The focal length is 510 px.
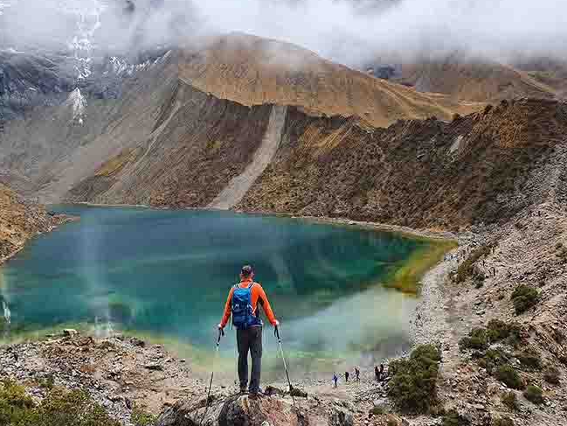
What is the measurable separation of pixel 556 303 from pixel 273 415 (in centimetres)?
1933

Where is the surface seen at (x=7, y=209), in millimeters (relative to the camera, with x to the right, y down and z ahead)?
(-37039, -459, 67776)

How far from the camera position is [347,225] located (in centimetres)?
7690

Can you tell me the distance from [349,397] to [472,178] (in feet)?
169

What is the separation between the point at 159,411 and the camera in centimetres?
2057

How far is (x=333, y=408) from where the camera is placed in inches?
405

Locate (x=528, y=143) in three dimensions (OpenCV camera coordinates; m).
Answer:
(30.00, -8.43, 62.69)

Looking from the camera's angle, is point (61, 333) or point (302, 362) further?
point (61, 333)

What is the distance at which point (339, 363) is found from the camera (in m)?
26.0

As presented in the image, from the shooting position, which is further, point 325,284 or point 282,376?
point 325,284

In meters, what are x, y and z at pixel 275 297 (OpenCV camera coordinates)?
(-0.59, 6.37, 38.25)

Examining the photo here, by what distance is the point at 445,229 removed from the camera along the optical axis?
6299 centimetres

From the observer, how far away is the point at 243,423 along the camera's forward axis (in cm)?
907

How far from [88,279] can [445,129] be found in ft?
190

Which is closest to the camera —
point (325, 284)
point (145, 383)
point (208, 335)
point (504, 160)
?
point (145, 383)

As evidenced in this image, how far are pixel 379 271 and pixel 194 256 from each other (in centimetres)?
2093

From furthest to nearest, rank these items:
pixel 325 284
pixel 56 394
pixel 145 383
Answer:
pixel 325 284 → pixel 145 383 → pixel 56 394

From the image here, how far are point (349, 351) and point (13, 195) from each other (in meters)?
67.8

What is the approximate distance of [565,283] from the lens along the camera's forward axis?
83.8 feet

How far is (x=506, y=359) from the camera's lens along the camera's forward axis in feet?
67.9

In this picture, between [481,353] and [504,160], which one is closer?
[481,353]

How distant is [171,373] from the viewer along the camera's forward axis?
2529 cm

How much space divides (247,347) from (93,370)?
17.7 m
